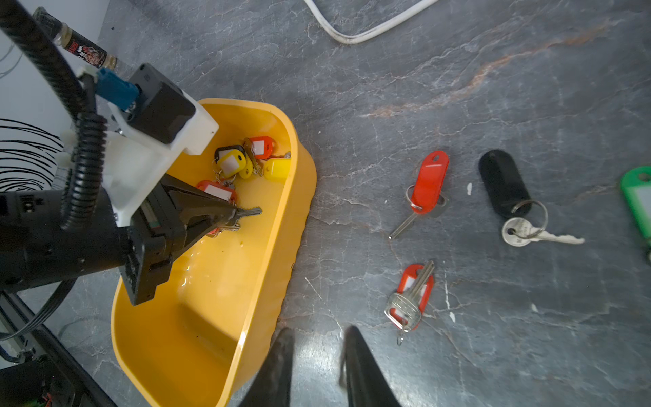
Would a block dropped immediately to the image-left of the red-tagged key @ 263,141 crowd the space between the red-tagged key @ 263,141 and the round-headed black-tagged key @ 507,191? -> no
Starting at the camera, which would the arm touch after the shorter straight move, the red-tagged key @ 263,141 or the round-headed black-tagged key @ 507,191? -> the round-headed black-tagged key
If the camera swivels sideways, in which direction, left or right, does the red tag @ 426,194 get centred before it is lost? -> right
Under the rule 'ignore the red-tagged key @ 263,141 unless it is the farther of it and the round-headed black-tagged key @ 507,191 from the lens', is the red-tagged key @ 263,141 ignored? -> no
If the photo is rotated 180 degrees, on which side of the red-tagged key @ 263,141 does the round-headed black-tagged key @ 507,191 appear, left or right? -> left
